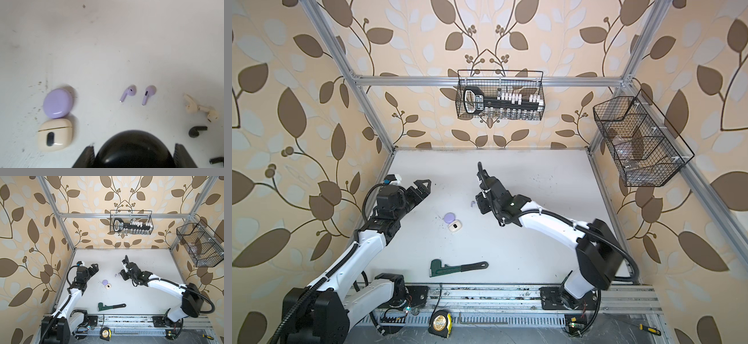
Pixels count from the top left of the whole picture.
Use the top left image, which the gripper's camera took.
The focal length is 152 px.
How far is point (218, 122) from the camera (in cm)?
24.8
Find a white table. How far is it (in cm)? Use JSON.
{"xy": [122, 31], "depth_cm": 33.1}
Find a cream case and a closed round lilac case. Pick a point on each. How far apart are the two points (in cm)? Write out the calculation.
Cream case: at (54, 135), depth ≈ 23.7 cm
Closed round lilac case: at (58, 103), depth ≈ 25.9 cm
Offset across the image ≈ 4.2 cm
Depth offset = 25.9 - 23.7 = 2.2 cm
Total distance = sqrt(offset across the image^2 + depth offset^2) = sqrt(4.2^2 + 2.2^2) = 4.7 cm
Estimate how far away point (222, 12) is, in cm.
33.2
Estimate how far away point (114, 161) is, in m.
0.079
